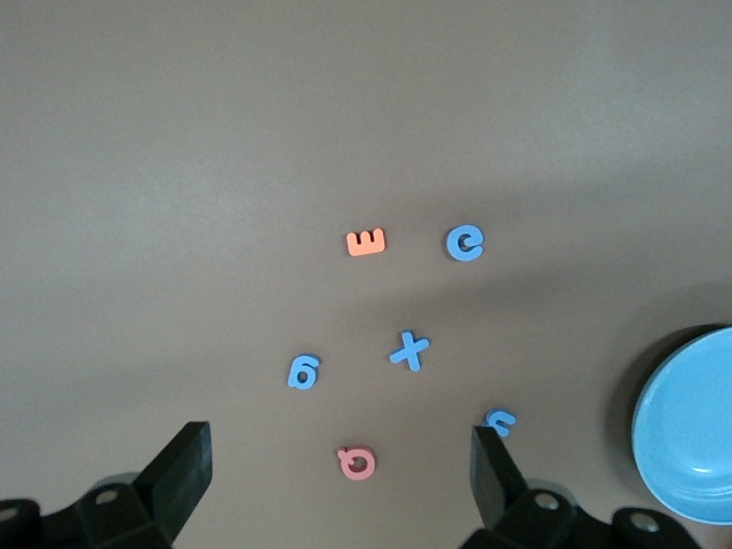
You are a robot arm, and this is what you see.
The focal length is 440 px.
sideways offset the blue plate near (682, 420) vs gripper
Right by 314 mm.
With 500 mm more along my pointing direction, would I still be short of the blue plate near (682, 420)? Return a boolean.
False
